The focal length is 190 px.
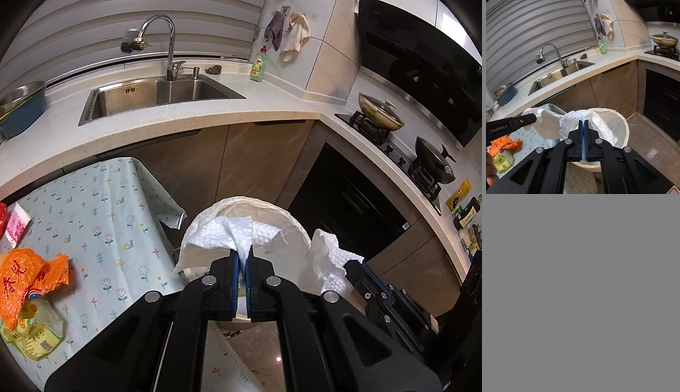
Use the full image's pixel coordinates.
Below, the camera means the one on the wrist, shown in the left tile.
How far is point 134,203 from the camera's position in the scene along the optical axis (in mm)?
304

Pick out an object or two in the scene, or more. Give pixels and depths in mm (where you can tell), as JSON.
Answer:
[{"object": "orange wrapper", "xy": [27, 280]}, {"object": "yellow packet", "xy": [33, 338]}, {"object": "desk", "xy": [100, 217], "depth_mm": 265}, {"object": "crumpled white paper towel", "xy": [223, 237], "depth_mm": 117}]

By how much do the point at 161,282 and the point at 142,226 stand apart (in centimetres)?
10.2

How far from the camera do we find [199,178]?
655 millimetres

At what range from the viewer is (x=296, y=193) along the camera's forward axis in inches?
43.86

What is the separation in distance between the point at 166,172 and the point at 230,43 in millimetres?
912

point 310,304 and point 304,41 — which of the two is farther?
point 304,41

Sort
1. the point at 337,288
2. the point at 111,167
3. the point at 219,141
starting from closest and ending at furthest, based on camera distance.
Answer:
the point at 337,288, the point at 111,167, the point at 219,141

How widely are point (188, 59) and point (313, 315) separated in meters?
1.106

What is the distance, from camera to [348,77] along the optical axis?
91.4 centimetres

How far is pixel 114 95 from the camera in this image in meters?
0.600

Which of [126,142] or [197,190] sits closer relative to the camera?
[126,142]

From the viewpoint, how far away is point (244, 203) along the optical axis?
15.79 inches

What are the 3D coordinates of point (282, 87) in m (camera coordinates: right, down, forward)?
(0.226, -0.602, 0.889)

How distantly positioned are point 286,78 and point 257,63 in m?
0.180

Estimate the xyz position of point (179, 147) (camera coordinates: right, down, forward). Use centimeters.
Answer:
(-18.0, -14.0, 50.2)

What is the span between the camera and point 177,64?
67.0cm

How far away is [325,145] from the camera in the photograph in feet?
2.738
